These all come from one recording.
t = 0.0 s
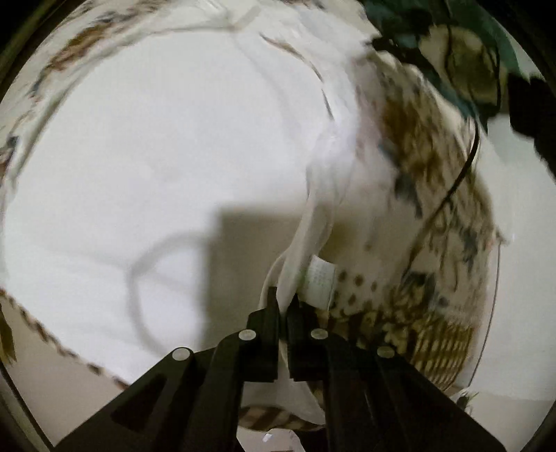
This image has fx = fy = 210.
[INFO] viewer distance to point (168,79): 15.1 centimetres.
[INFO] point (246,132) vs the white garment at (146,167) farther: Point (246,132).
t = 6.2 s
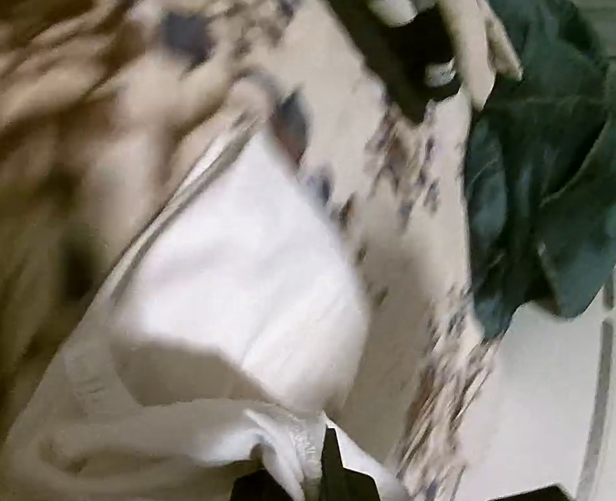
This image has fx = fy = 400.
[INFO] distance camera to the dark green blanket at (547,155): 71.4 centimetres.
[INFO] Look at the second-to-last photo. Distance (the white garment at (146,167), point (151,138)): 2.8 centimetres.
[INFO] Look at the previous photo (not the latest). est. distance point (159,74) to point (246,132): 12.6 centimetres.
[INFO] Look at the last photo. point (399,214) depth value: 46.7 centimetres.
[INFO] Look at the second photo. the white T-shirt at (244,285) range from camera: 26.5 centimetres.
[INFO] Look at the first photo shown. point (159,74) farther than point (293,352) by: 7.9 centimetres.
